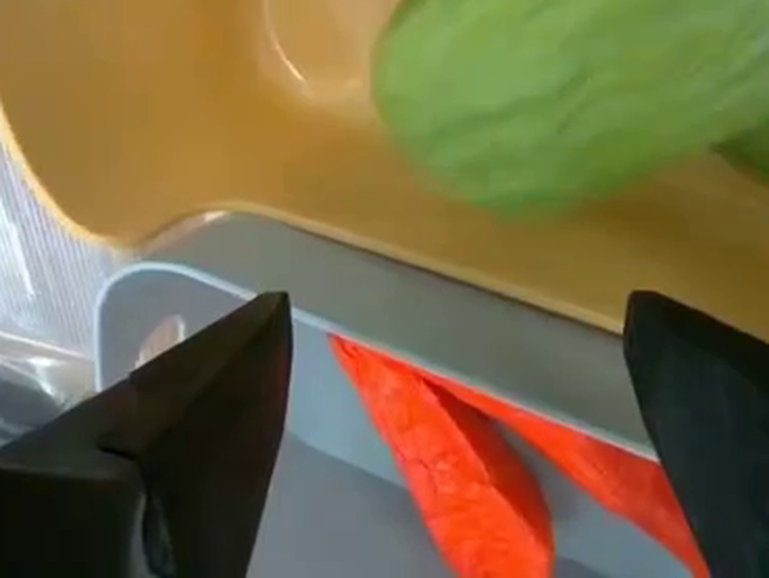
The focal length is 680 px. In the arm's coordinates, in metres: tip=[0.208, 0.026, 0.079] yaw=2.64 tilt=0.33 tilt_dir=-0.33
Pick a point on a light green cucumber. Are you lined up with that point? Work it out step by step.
Light green cucumber: at (703, 15)
Going straight down, the gripper lands at: (538, 158)
Offset right in the picture: about 0.031 m
Offset up in the picture: about 0.047 m
Picture right, in the arm's axes = (cos(yaw), sin(yaw)) = (cos(2.64), sin(2.64)) = (-0.877, 0.481)
Picture up, in the arm's axes = (-sin(yaw), cos(yaw)) = (-0.481, -0.877)
Move = offset right * picture right + offset up * picture up = 0.031 * (-0.877, 0.481) + 0.047 * (-0.481, -0.877) = (-0.050, -0.026) m
Target = tip + move = (0.208, 0.026) + (-0.050, -0.026) = (0.158, 0.000) m
Distance to move = sqrt((-0.050)^2 + (-0.026)^2) = 0.056 m
Lined up (within 0.02 m)? 0.056 >= 0.02, so no
